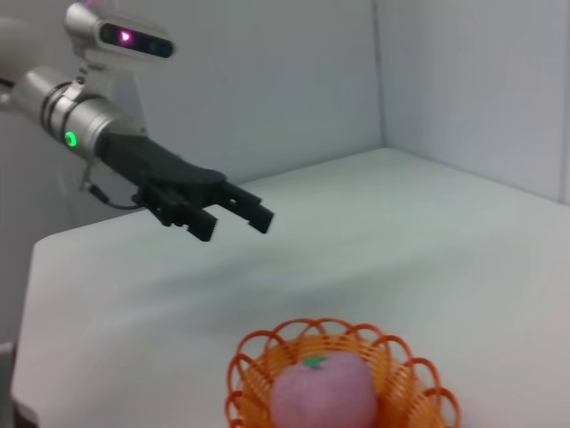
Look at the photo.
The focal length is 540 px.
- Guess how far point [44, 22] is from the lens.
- Depth: 1.033 metres.
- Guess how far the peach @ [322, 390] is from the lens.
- Depth: 0.315 metres.
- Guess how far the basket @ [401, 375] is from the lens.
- Depth: 0.356 metres.
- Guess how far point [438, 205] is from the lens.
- Depth: 0.673 metres.
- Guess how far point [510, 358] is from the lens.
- Depth: 0.392 metres.
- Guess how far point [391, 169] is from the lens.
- Depth: 0.835 metres.
